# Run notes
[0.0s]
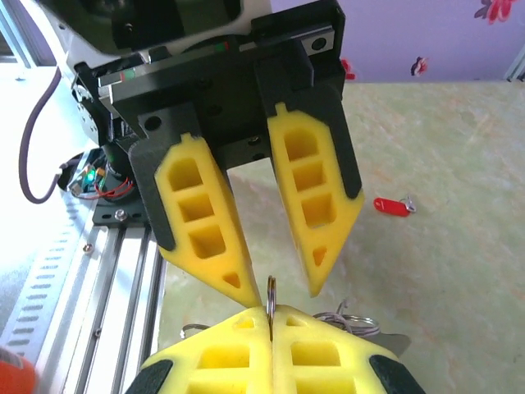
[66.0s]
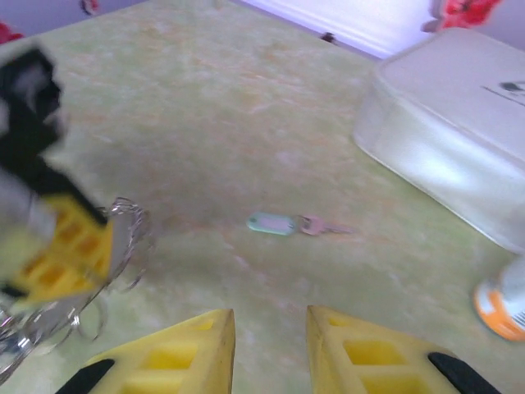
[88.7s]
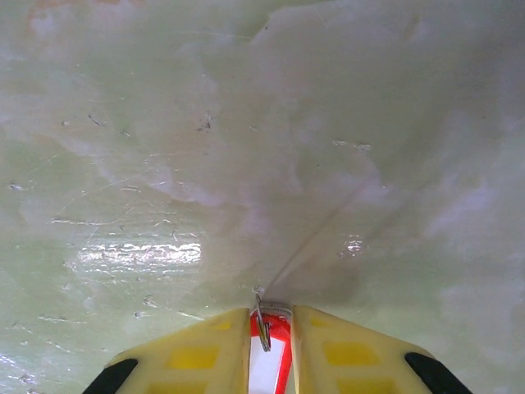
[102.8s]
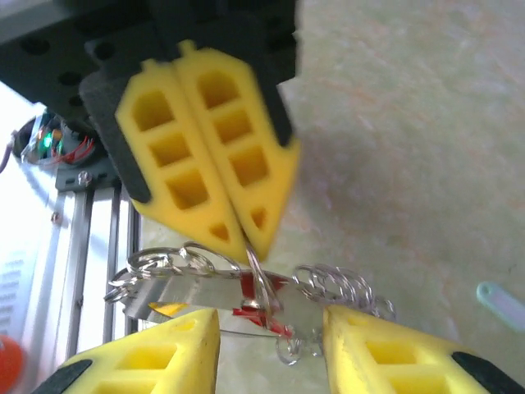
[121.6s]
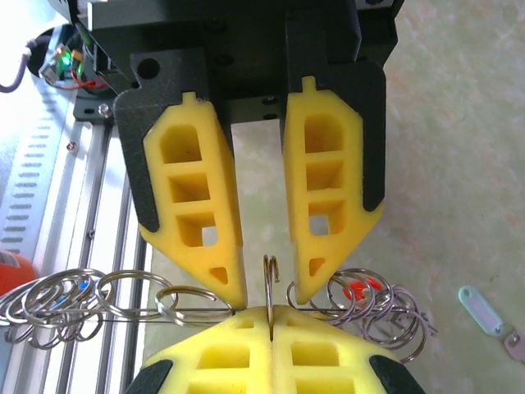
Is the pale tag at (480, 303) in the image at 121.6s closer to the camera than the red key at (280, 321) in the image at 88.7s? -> No.
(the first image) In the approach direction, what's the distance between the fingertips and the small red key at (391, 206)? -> 29.3 centimetres.
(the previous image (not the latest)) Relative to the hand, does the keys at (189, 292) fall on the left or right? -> Left.
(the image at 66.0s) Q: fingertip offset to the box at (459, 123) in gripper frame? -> Right: 18.9 centimetres, up: 0.8 centimetres, forward: 24.4 centimetres.
